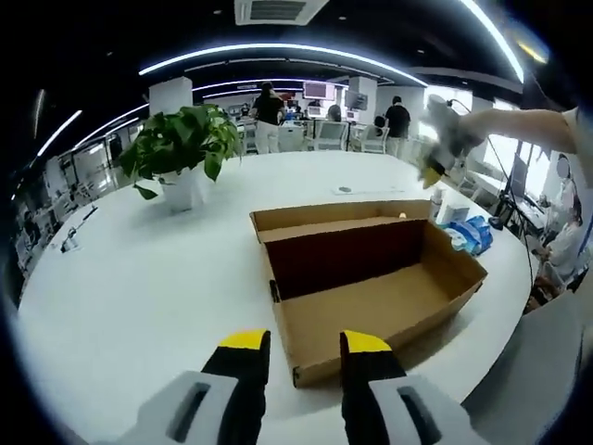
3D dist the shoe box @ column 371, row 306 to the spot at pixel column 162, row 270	1.2 feet
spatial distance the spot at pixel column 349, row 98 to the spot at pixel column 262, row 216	11.9 feet
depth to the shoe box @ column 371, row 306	0.9 feet
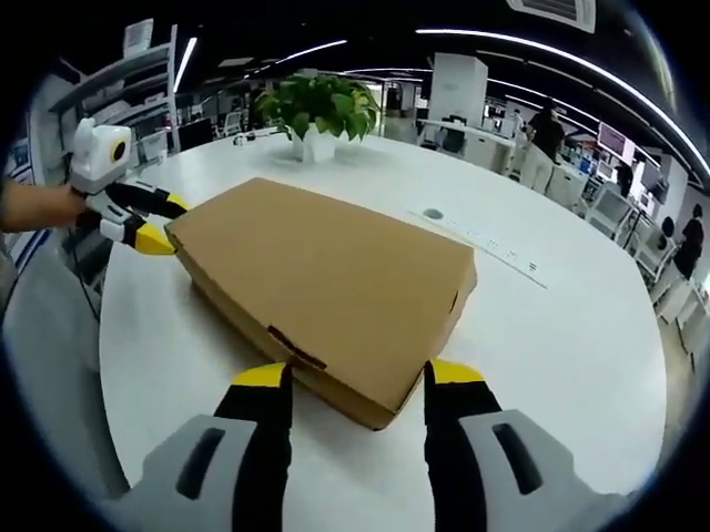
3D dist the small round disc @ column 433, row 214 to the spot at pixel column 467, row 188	0.7 feet
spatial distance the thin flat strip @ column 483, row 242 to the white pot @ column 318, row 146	1.8 feet
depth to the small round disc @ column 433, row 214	1.4 feet
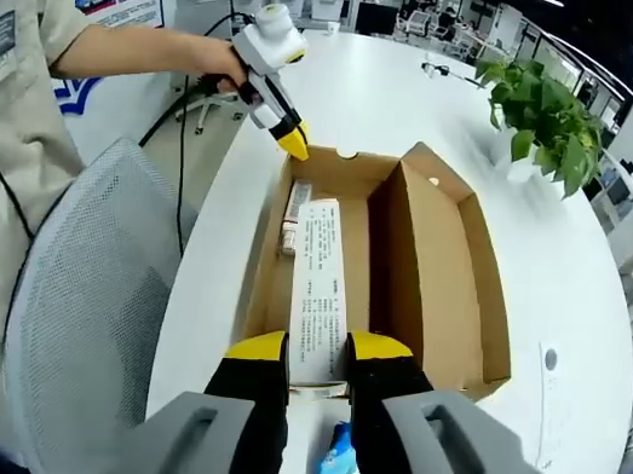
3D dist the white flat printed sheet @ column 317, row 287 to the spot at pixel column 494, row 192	1.7 feet
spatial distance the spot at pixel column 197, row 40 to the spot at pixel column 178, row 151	5.4 feet
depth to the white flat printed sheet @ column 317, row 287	0.4 feet
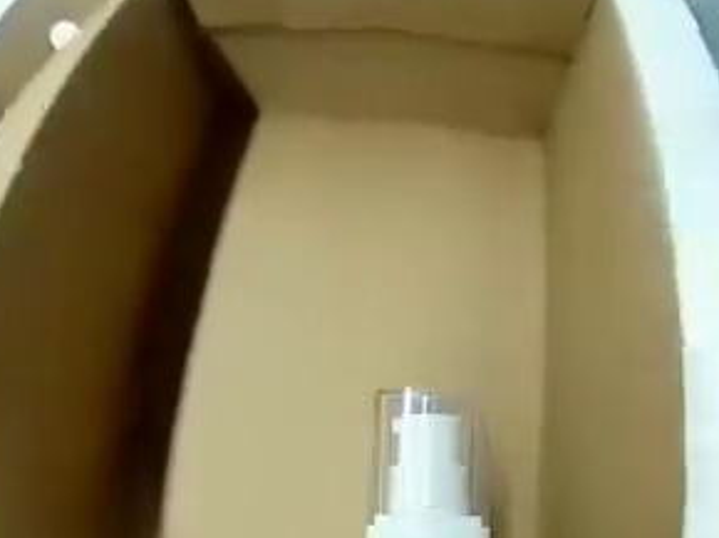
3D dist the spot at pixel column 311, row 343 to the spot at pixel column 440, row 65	0.4 feet
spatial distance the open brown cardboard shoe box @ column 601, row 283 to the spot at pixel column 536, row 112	0.3 feet
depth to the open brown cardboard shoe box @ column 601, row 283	0.4 feet
